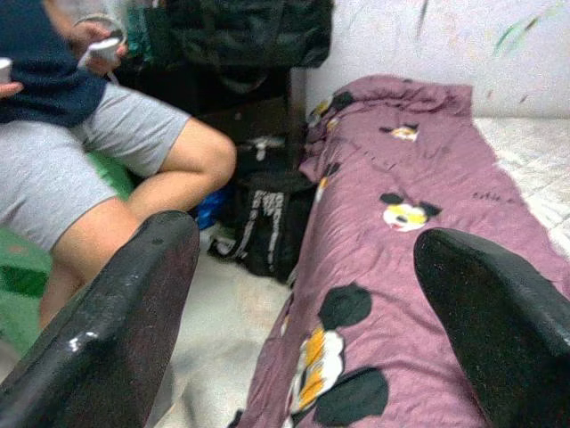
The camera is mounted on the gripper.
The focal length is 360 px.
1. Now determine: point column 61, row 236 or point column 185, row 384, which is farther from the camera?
point column 185, row 384
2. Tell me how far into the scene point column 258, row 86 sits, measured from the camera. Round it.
104 centimeters
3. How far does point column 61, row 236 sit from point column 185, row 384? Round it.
53 centimeters
